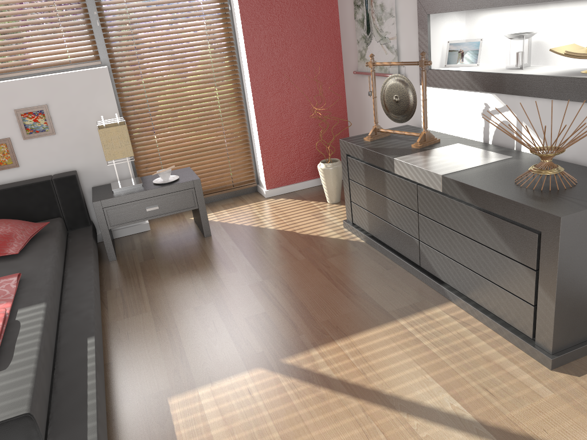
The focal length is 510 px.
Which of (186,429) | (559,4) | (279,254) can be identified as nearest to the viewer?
(186,429)

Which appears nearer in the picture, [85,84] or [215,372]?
[215,372]

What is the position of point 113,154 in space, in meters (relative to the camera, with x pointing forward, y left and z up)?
(3.33, 1.18, 0.43)

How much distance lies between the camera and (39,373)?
1780mm

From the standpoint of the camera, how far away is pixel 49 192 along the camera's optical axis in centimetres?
336

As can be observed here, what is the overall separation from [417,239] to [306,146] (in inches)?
72.8

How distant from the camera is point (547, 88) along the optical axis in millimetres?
2293

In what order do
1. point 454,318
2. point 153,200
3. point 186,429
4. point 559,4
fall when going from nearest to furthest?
point 186,429
point 454,318
point 559,4
point 153,200

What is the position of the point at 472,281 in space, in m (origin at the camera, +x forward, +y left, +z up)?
(2.26, -0.80, -0.27)

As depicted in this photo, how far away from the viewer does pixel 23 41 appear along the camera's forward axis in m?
3.44

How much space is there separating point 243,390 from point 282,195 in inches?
94.2

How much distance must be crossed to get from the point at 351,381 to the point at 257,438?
1.42 feet

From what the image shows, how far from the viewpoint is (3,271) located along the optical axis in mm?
2641

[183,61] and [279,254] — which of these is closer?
[279,254]

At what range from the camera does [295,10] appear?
3872 millimetres

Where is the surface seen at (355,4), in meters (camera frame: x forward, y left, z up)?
(3.69, -0.45, 1.56)

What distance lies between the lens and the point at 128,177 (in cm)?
370

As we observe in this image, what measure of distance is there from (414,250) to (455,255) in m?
0.35

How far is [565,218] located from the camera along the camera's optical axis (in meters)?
1.71

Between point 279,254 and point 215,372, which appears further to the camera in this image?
point 279,254

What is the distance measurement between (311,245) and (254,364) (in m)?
1.19

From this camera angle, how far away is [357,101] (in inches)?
160

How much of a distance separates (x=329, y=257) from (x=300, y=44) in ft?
6.07
